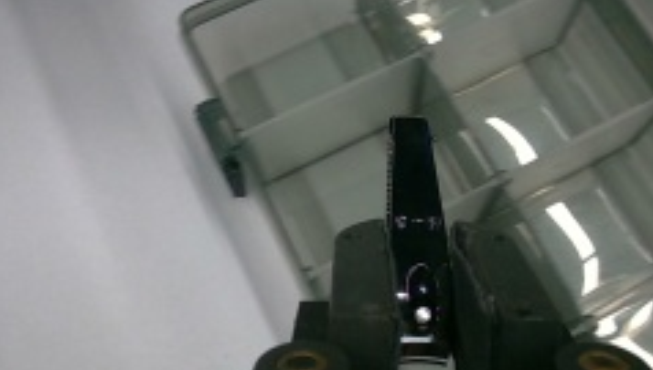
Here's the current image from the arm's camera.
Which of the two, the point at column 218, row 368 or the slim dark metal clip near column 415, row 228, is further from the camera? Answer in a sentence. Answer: Measured from the camera, the farther of the point at column 218, row 368 and the slim dark metal clip near column 415, row 228 is the point at column 218, row 368.
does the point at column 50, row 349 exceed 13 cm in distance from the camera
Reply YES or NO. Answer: YES.
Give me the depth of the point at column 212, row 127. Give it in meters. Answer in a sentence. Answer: The range from the camera to the point at column 212, row 127 is 0.195 m.
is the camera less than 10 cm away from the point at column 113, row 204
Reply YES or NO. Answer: NO.
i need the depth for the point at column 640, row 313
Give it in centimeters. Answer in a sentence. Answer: The distance between the lens and the point at column 640, row 313 is 19.3 cm.
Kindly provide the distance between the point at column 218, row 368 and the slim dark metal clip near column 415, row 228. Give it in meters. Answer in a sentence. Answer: The direct distance between the point at column 218, row 368 and the slim dark metal clip near column 415, row 228 works out to 0.131 m.
